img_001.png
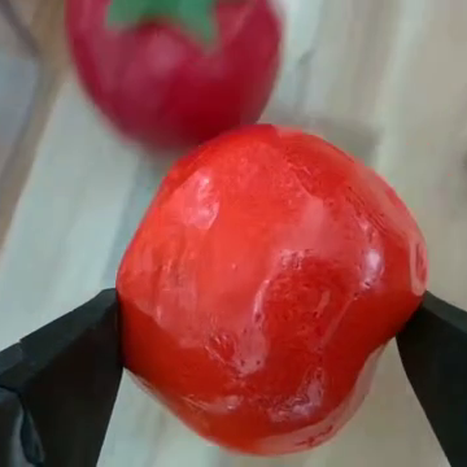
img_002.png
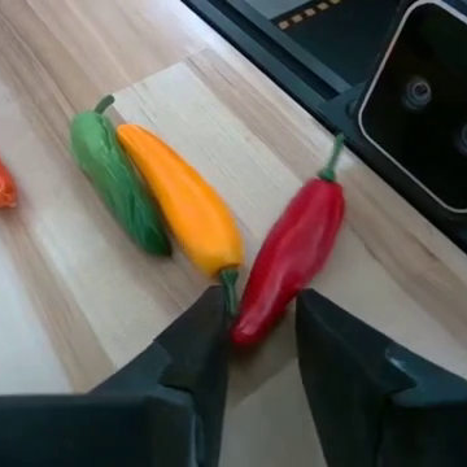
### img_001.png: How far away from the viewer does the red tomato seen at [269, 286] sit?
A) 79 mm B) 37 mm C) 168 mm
A

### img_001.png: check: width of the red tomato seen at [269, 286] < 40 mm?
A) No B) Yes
A

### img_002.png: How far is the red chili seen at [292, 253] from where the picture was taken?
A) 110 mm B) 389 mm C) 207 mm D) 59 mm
A

